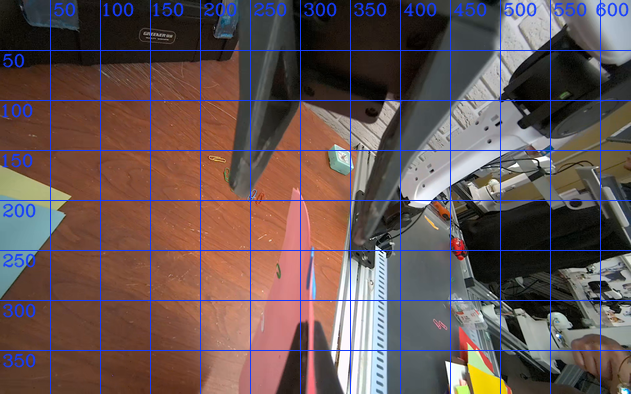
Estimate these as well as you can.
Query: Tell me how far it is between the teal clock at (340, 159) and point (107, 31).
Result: 45.3 centimetres
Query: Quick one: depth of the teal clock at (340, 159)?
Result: 56.2 centimetres
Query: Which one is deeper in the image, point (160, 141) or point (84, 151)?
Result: point (160, 141)
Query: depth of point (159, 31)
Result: 35.1 centimetres
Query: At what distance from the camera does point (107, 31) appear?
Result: 30.3 centimetres
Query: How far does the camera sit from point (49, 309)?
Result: 20.7 centimetres
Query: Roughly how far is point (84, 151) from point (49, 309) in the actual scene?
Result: 17.3 centimetres
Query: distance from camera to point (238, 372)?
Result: 27.0 centimetres
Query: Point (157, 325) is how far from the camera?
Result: 24.6 centimetres
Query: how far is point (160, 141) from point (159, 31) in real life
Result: 16.6 centimetres
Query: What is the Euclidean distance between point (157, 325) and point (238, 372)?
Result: 10.7 centimetres
